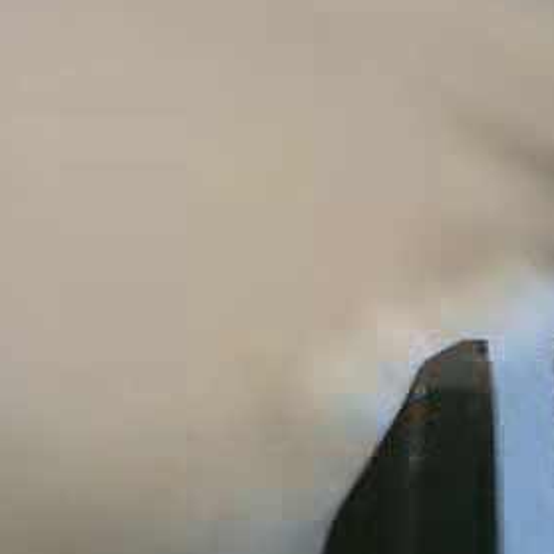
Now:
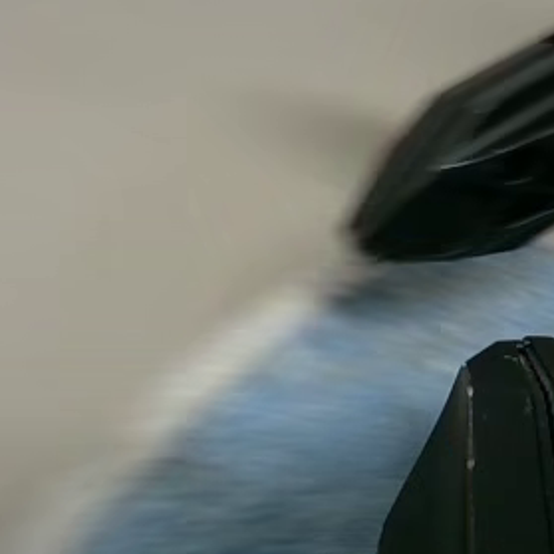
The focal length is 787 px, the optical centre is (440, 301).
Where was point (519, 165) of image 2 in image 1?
moved
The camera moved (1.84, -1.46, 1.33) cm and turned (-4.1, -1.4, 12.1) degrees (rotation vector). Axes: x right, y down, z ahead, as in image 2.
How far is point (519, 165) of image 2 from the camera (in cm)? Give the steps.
Match in image 1: it moved, so can't triangulate
Estimated depth ≈ 13.5 cm
